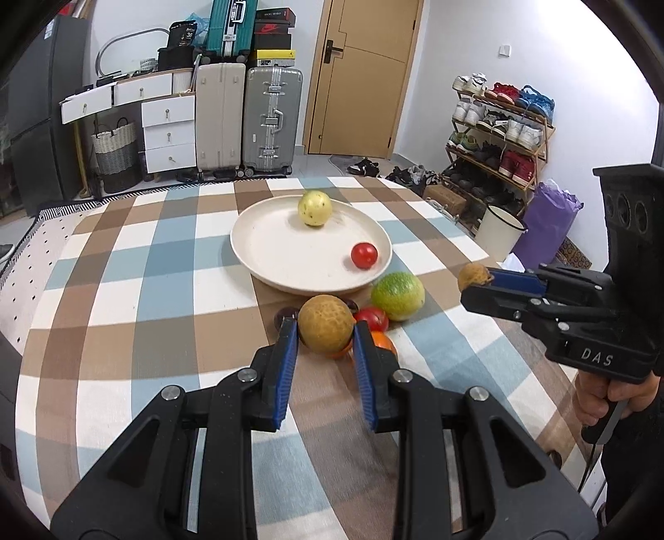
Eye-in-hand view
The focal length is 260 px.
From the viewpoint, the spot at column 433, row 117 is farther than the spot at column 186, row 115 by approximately 77 cm.
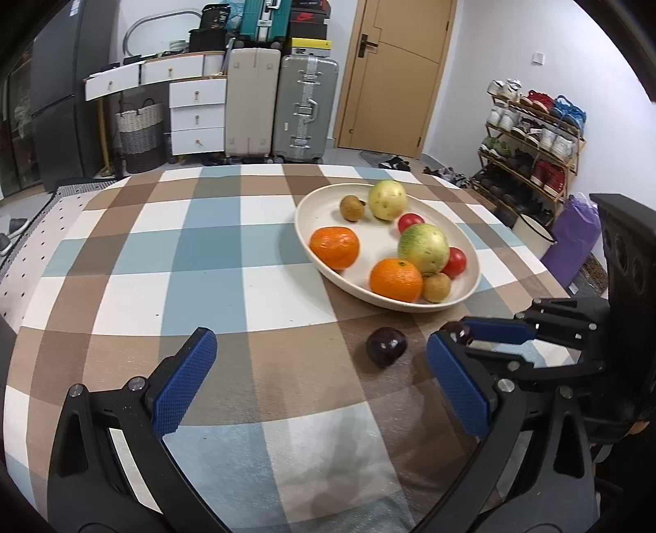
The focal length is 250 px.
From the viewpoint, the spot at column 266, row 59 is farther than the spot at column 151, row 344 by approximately 115 cm.
